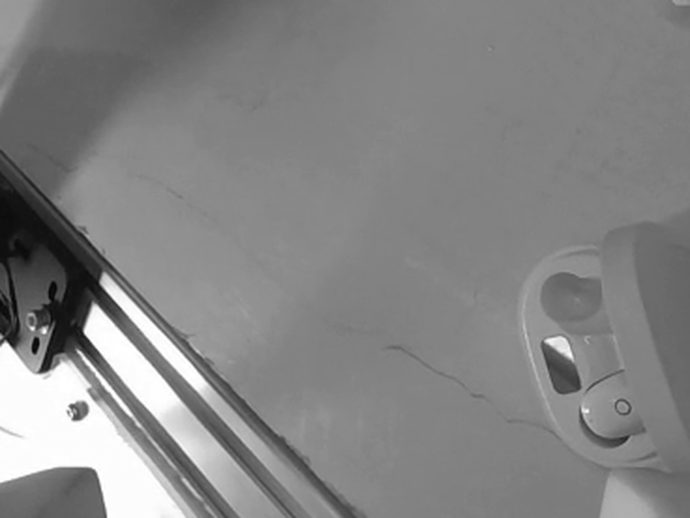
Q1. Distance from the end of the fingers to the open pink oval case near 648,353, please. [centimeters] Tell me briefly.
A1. 8.5 cm away.

